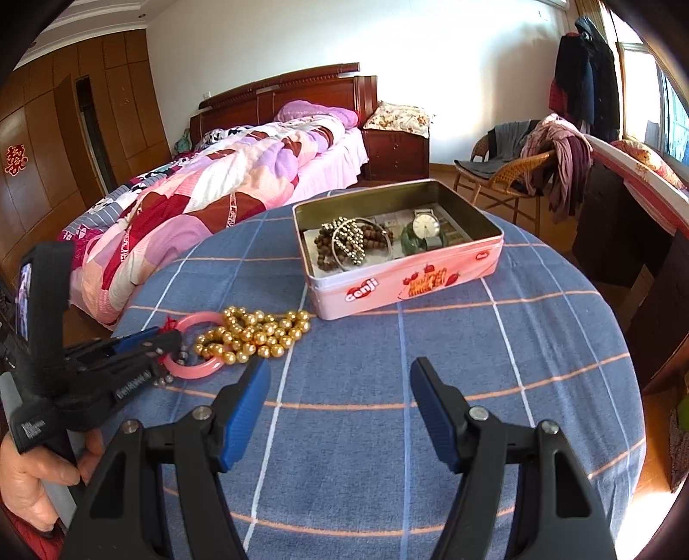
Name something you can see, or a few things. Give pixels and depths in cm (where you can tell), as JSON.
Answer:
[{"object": "watch", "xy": [426, 224], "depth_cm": 27.5}, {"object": "open pink tin", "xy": [404, 279], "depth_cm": 22.7}, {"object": "round bench", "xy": [495, 409]}, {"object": "bed", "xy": [223, 182], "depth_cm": 79.6}]

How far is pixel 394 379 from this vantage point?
0.19 m

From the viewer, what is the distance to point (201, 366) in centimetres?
20.2

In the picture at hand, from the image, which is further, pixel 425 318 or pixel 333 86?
pixel 333 86

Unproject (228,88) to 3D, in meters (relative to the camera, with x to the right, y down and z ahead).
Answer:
(-1.181, -2.243, 2.051)

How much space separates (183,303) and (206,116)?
9.838 feet

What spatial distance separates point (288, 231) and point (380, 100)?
2267mm

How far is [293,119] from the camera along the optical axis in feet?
5.65

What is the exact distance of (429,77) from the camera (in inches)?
63.26

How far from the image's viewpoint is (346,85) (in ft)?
5.62

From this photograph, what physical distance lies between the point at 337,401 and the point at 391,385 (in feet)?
0.14

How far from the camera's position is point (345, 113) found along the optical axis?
66.22 inches

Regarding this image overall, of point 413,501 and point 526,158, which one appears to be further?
point 526,158

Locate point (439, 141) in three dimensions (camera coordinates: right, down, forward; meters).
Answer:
(0.943, -1.410, 2.001)

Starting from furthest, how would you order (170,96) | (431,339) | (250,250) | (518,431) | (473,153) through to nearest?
(170,96)
(473,153)
(250,250)
(431,339)
(518,431)

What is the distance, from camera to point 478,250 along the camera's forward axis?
8.81 inches

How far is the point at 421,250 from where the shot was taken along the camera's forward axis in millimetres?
263

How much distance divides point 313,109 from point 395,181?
90.7 centimetres
